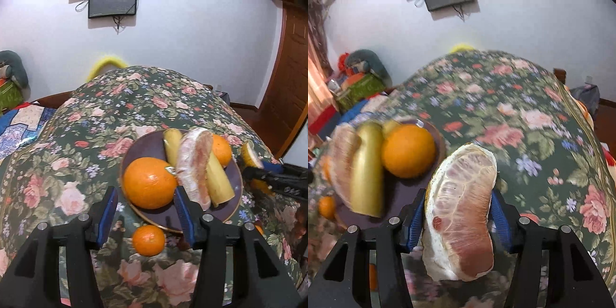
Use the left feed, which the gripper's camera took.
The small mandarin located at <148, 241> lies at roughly 0.130 m from the camera.
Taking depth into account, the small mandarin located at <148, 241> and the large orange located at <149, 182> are 0.062 m apart.
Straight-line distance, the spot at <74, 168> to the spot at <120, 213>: 0.104 m.
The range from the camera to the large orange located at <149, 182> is 0.150 m.
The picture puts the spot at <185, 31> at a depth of 0.989 m.
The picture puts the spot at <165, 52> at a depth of 1.141 m.
